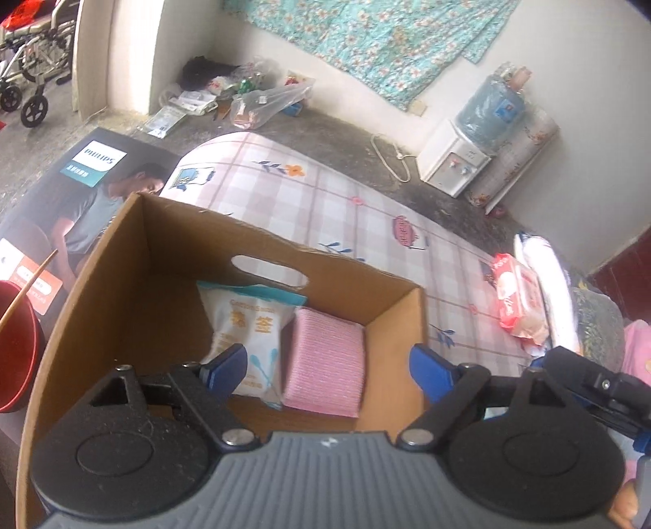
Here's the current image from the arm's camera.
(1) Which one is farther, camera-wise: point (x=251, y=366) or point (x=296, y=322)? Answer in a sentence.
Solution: Point (x=296, y=322) sits farther back.
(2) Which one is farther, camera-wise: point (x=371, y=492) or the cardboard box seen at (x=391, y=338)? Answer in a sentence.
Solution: The cardboard box seen at (x=391, y=338) sits farther back.
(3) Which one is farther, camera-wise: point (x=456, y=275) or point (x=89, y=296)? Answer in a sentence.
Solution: Point (x=456, y=275) sits farther back.
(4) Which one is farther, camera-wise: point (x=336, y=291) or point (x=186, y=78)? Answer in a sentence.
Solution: Point (x=186, y=78) sits farther back.
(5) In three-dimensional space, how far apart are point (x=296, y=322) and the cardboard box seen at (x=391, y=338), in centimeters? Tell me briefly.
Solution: Best guess: 10 cm.
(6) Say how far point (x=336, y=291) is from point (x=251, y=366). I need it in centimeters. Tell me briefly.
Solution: Around 12 cm.
